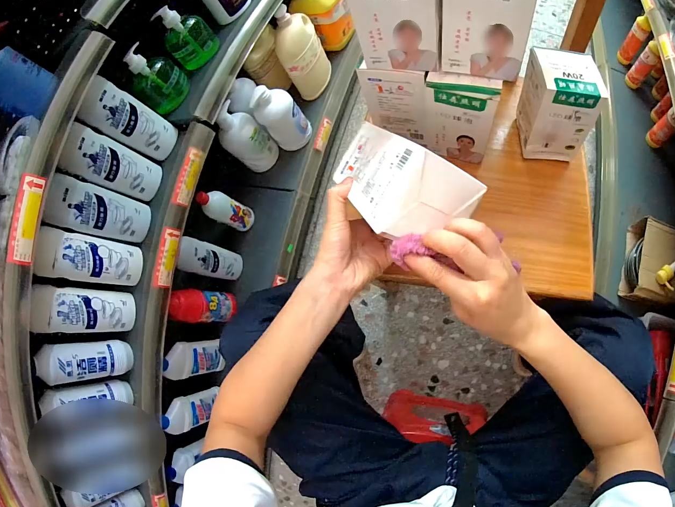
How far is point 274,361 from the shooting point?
33.8 centimetres

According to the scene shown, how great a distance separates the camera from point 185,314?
64.7 centimetres

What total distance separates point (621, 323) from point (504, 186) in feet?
0.83

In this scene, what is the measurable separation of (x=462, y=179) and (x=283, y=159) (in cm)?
68.5

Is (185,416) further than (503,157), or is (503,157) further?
(185,416)

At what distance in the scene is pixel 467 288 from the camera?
0.814 ft

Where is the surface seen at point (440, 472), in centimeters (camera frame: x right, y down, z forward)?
(12.6, 29.7, 36.0)

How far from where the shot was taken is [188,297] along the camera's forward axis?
2.171 ft

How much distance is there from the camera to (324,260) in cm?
33.2

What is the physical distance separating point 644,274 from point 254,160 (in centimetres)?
94.6

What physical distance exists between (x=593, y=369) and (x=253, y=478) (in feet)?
1.14

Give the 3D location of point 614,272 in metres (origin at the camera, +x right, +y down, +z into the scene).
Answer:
(0.636, 0.033, 0.570)

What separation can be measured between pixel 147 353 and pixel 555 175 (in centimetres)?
70.4

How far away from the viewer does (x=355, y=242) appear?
0.38m

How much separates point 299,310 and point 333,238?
0.08 m

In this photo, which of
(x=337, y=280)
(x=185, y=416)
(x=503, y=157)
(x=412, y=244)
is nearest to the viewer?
(x=412, y=244)

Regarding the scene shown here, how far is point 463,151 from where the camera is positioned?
1.361 ft

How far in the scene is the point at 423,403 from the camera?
738mm

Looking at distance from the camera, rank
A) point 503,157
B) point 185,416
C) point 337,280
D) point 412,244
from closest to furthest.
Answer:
point 412,244
point 337,280
point 503,157
point 185,416

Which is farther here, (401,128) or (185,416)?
(185,416)

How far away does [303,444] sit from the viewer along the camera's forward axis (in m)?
0.46

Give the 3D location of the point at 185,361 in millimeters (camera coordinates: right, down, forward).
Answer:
(-348, 226, 651)

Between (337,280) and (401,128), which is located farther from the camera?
(401,128)
